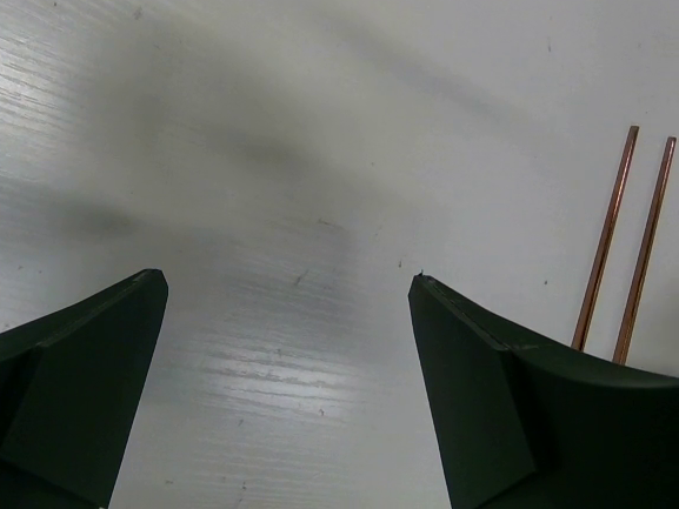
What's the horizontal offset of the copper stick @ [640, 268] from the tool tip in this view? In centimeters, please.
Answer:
right 21.7 centimeters
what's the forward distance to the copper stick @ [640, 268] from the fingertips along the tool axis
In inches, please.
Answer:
3.3 inches
